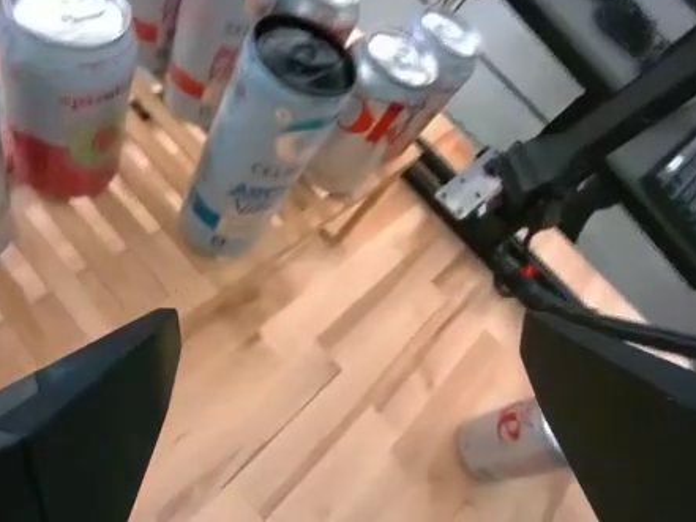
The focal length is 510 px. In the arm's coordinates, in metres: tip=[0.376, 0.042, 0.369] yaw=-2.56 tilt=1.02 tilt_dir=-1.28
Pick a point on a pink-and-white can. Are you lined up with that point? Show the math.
Pink-and-white can: at (510, 448)
Spot straight below the gripper: below the image
Offset right in the image ≈ 0.323 m
Offset up in the image ≈ 0.065 m
Image right, in the arm's axes = (cos(yaw), sin(yaw)) = (cos(-2.56), sin(-2.56)) = (-0.836, -0.549)
Image up, in the arm's axes = (-sin(yaw), cos(yaw)) = (0.549, -0.836)
Move = offset right × image right + offset up × image up = 0.323 × (-0.836, -0.549) + 0.065 × (0.549, -0.836) = (-0.234, -0.232) m
Goal = tip + move = (0.376, 0.042) + (-0.234, -0.232) = (0.142, -0.190) m
Length of the move = √((-0.234)² + (-0.232)²) = 0.330 m
Lined up (within 0.02 m)? 0.330 ≥ 0.02, so no
